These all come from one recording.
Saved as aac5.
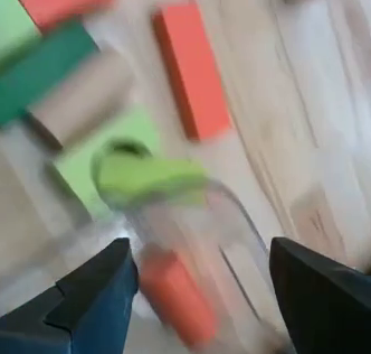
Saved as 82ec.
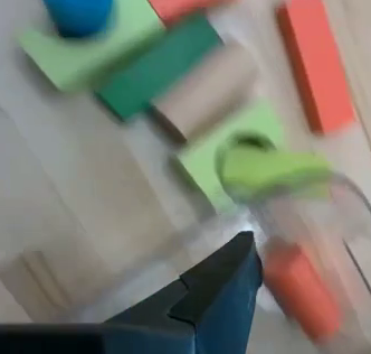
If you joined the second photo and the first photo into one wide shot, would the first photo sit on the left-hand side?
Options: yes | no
no
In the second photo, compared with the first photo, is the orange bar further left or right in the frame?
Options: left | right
right
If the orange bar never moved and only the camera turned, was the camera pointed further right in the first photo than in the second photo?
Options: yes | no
yes
